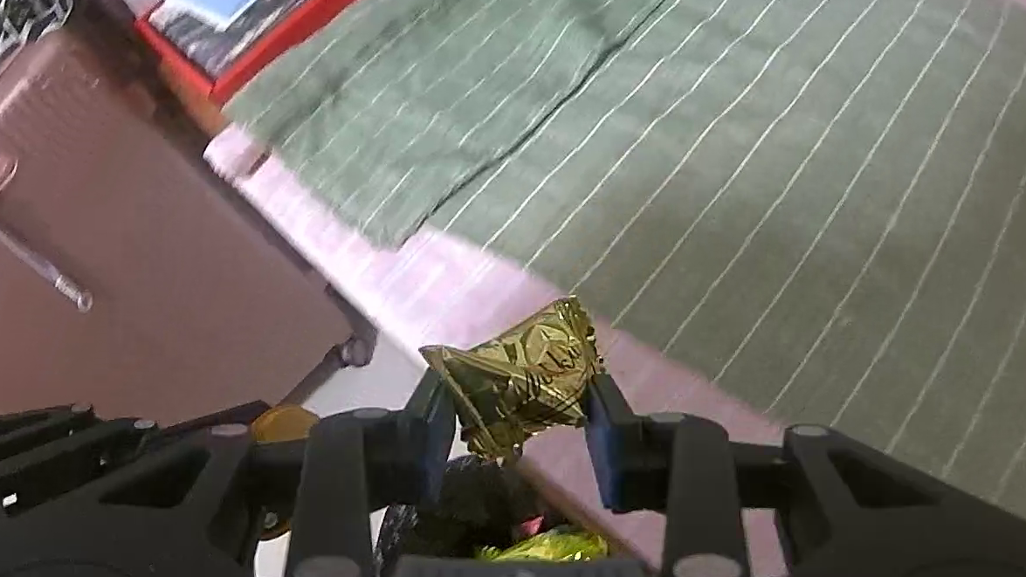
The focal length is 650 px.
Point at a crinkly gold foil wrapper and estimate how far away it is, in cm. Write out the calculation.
Location: (523, 381)
Endpoints: (505, 331), (542, 431)
Size in the image = sqrt((542 - 505)^2 + (431 - 331)^2) = 107 px
Physical size: about 2.3 cm
Distance = focal length * physical size / size in the image = 650 * 2.3 / 107 = 14.0 cm
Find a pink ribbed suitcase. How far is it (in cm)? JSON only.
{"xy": [91, 232], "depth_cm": 67.0}
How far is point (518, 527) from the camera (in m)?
0.66
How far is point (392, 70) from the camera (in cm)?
47.7
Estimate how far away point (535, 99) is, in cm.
42.1
